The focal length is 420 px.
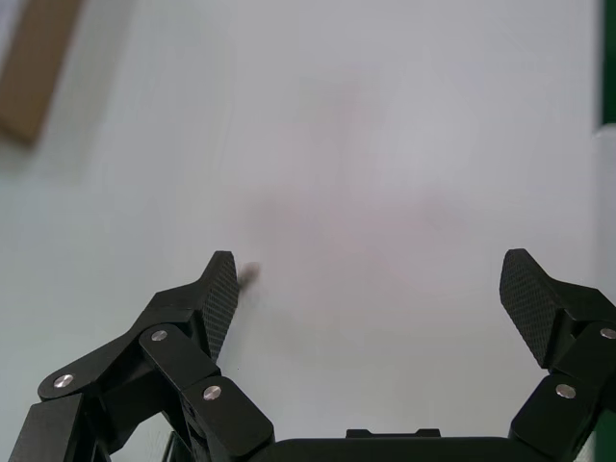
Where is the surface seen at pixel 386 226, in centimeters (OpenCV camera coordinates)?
(5.3, -0.3, 27.9)

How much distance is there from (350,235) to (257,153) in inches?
3.44

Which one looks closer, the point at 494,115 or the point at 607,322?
the point at 607,322

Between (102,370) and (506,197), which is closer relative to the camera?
(102,370)

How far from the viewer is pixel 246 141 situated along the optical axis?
0.984ft

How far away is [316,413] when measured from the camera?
10.34 inches

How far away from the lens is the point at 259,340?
274mm

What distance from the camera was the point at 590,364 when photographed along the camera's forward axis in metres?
0.09

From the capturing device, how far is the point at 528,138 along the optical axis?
0.921 ft

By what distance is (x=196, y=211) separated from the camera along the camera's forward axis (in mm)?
294

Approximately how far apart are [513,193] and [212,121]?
0.22 m

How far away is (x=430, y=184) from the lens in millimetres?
281

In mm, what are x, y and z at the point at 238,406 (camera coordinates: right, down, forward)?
(-14, 35, 83)

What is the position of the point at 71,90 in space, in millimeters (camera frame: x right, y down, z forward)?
(-173, -103, 321)

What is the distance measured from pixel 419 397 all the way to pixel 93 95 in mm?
310

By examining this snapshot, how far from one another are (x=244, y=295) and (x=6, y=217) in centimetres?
17.9

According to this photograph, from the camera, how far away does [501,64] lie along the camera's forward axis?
292mm

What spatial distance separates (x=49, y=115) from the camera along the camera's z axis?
31.8 cm

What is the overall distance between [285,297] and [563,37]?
0.27m

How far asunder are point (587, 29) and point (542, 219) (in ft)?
0.49
